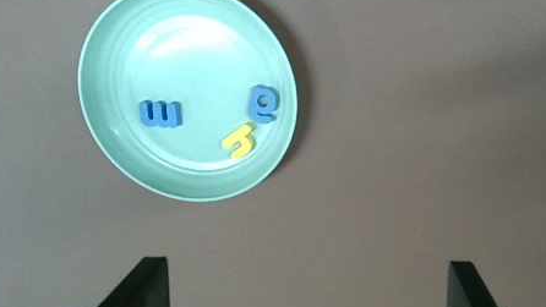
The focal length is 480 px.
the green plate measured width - 20 cm
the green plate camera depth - 43 cm
